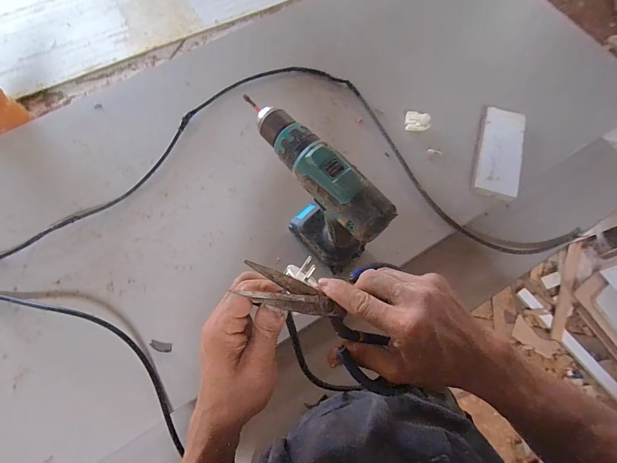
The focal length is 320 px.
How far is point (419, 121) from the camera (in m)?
0.577
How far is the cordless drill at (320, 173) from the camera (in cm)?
42.1
